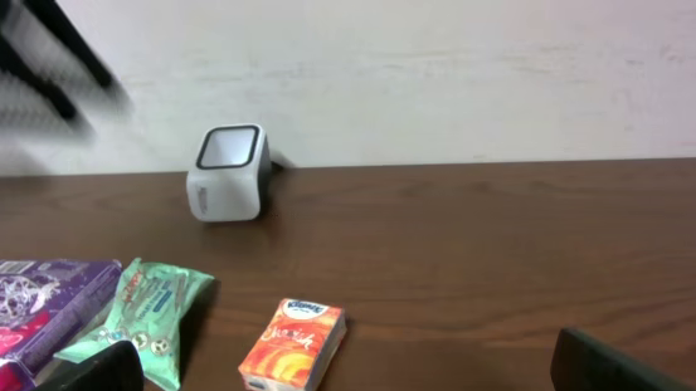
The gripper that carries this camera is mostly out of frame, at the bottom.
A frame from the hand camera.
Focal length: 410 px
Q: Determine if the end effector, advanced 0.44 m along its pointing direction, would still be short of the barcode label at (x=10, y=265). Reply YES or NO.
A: NO
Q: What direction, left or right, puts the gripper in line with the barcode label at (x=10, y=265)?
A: left
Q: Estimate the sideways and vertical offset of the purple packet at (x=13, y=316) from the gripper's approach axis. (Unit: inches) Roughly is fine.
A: left by 9 and down by 4
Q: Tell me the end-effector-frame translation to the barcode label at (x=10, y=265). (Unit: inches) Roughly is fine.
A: left by 11, down by 4 and forward by 9
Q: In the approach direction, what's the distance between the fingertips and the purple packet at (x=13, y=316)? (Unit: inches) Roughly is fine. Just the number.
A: 7
